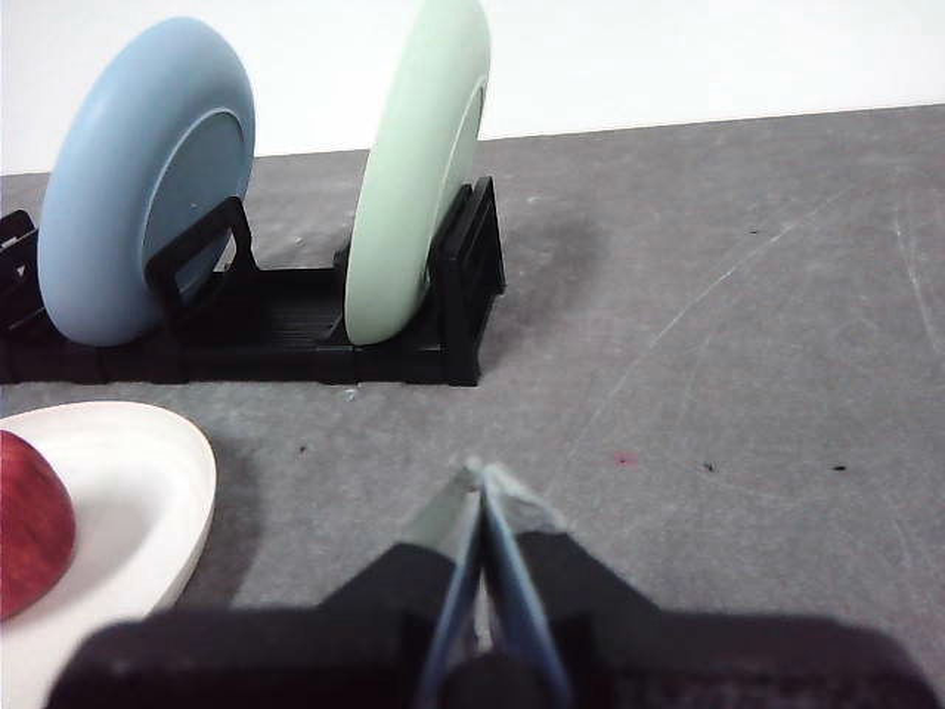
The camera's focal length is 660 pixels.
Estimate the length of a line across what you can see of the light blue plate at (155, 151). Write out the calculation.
True span: about 17.8 cm
Opposite edges: (49, 315), (231, 48)
Span in the image = sqrt((231 - 49)^2 + (315 - 48)^2) = 323 px
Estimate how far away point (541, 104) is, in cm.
72.6
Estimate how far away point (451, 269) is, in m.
0.330
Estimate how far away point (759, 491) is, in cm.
27.7
